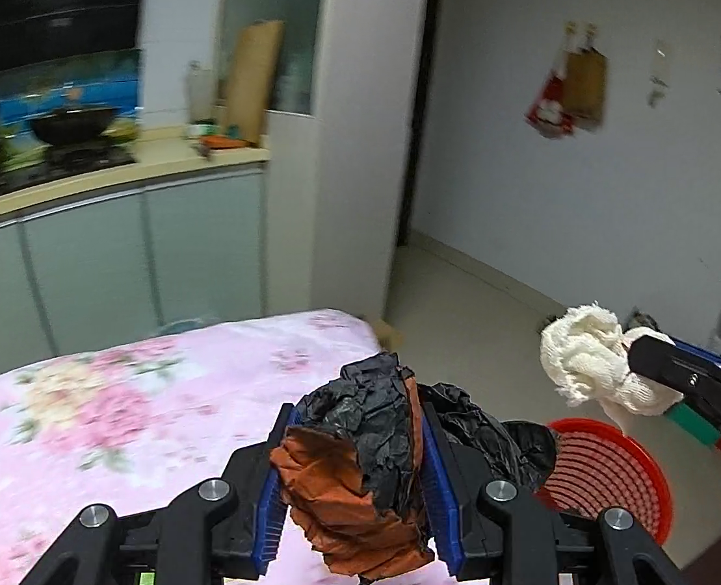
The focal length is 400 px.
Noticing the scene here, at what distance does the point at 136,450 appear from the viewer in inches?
12.05

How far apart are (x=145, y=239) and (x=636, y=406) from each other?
116.0cm

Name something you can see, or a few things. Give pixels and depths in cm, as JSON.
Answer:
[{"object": "pink flowery cloth", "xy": [28, 406], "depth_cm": 30.4}]

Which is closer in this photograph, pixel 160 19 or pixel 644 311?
pixel 160 19

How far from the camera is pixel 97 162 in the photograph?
953mm

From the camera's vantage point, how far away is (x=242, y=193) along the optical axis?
3.836 feet

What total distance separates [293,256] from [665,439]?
1.642 metres

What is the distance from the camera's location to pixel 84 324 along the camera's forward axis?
0.980m

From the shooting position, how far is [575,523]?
0.208 ft

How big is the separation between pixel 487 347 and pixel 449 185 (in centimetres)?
112.1

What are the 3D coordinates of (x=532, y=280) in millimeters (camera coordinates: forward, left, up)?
(2123, -974, 76)

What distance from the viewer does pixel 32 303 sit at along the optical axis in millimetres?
838

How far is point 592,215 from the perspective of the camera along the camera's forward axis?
5.692ft

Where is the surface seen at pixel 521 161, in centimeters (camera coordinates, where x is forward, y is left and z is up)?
(197.1, -86.7, 71.6)

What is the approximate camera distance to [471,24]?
1.871 meters

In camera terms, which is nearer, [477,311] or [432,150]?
[477,311]

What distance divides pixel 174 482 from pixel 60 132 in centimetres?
110.4

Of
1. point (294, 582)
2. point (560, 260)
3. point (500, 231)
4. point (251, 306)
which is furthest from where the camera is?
point (500, 231)
